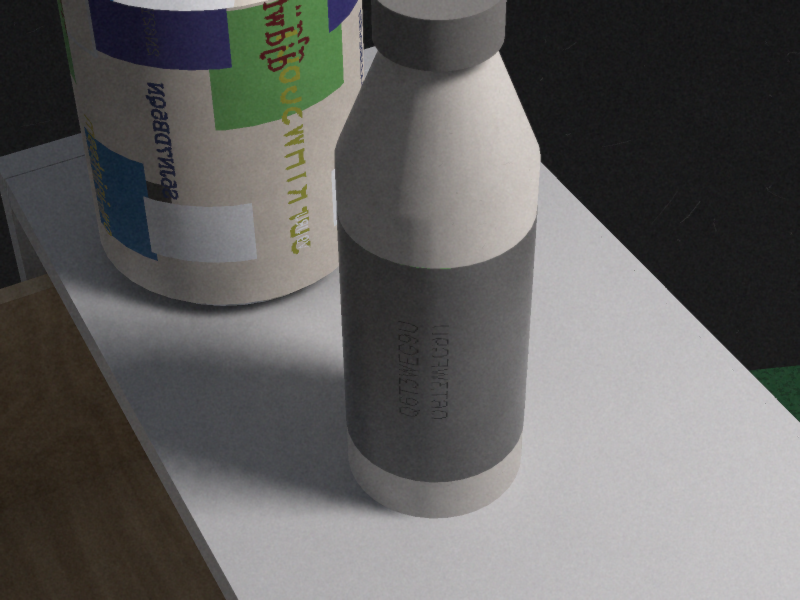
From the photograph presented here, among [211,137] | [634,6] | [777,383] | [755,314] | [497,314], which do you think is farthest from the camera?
[634,6]

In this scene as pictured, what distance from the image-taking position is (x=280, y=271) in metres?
0.475

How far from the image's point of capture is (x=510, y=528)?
0.420m

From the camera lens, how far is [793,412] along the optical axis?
81.4 centimetres

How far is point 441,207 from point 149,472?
0.310m

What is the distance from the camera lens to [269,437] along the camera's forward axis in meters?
0.445

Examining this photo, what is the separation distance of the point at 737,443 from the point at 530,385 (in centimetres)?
6.3

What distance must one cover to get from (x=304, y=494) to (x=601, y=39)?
0.790 m

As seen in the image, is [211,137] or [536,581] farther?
[211,137]

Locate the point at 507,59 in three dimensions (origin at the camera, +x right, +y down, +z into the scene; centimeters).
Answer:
(7.9, -17.8, 113.9)

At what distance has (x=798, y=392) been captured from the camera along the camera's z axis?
824mm

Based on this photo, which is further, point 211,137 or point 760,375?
point 760,375

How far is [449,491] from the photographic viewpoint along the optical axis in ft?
1.363

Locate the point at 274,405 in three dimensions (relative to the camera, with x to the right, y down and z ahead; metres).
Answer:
(-0.037, 0.031, 0.455)

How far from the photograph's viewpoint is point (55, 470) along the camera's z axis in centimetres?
61.1

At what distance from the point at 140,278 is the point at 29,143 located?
0.617 metres

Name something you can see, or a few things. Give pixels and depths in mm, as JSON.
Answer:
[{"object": "bottle", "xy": [436, 260], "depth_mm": 360}]

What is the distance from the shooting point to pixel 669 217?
39.35 inches
